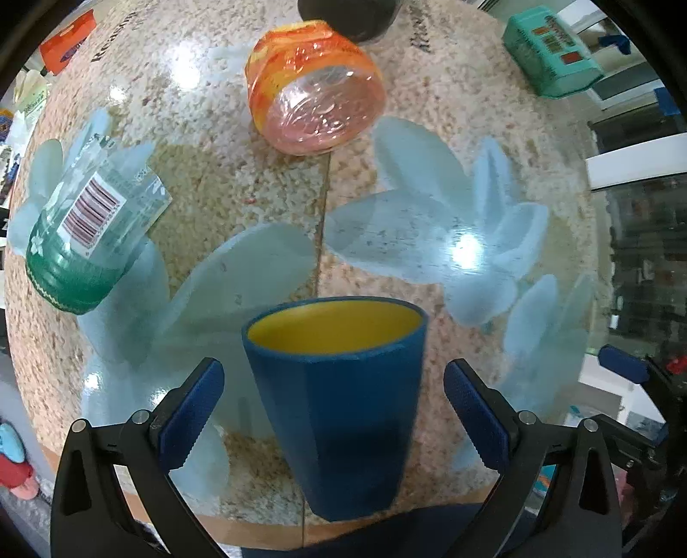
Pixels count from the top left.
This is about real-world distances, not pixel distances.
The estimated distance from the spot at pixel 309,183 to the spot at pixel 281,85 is 6.7 cm.
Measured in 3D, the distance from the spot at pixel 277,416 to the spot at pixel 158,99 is 21.3 cm.
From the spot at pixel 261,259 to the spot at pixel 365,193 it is 7.2 cm.
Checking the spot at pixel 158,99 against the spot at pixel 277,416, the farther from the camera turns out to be the spot at pixel 158,99.
